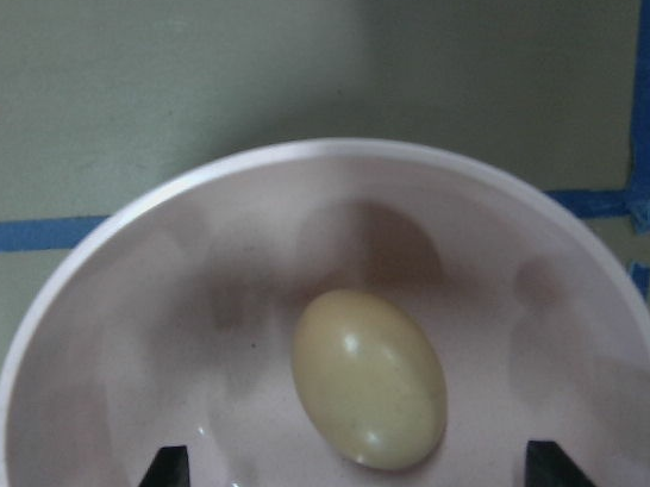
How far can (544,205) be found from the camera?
0.107m

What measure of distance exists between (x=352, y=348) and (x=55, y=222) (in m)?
0.102

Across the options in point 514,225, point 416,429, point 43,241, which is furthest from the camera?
point 43,241

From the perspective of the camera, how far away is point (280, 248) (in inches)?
6.57

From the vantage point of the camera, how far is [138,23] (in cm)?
16.0

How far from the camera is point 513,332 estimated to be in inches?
6.25

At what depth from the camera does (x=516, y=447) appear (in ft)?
0.526

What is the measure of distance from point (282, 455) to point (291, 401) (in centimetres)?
1.9

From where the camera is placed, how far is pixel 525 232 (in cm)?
12.3

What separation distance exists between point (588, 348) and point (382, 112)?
8.8 cm

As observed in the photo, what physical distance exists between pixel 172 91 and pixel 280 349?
8.7cm

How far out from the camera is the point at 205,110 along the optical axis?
16.7 centimetres

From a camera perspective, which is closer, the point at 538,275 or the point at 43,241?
the point at 538,275

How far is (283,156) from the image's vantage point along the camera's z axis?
10.1 centimetres

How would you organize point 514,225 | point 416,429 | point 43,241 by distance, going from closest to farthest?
point 514,225 < point 416,429 < point 43,241

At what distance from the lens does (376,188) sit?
0.151m

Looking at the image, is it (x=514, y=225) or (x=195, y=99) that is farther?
(x=195, y=99)

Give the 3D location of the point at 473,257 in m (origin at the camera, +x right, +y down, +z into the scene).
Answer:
(0.042, 0.004, 0.156)

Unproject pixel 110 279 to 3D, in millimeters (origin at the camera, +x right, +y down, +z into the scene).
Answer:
(-49, 8, 124)

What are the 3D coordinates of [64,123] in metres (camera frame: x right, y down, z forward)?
(-0.078, -0.036, 0.165)

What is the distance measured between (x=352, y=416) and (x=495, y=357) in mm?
48

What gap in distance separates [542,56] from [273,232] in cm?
9.7

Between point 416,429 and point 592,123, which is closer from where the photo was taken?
point 416,429
